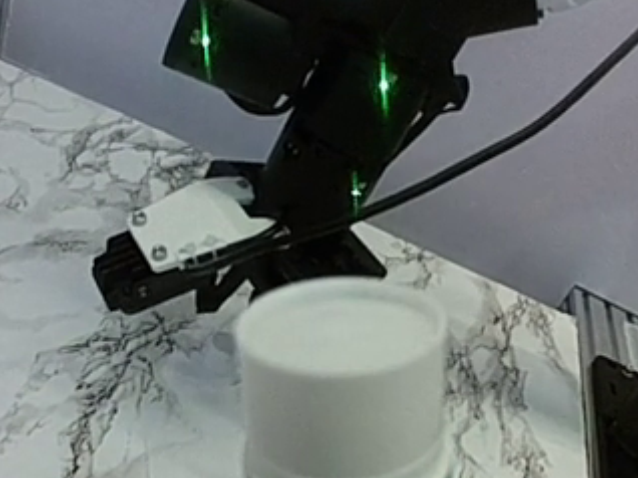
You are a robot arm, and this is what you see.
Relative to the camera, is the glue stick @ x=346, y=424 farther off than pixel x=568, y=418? no
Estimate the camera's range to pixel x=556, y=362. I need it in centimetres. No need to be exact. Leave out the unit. 56
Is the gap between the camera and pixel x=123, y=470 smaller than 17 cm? no
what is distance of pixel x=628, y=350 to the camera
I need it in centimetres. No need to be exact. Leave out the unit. 62
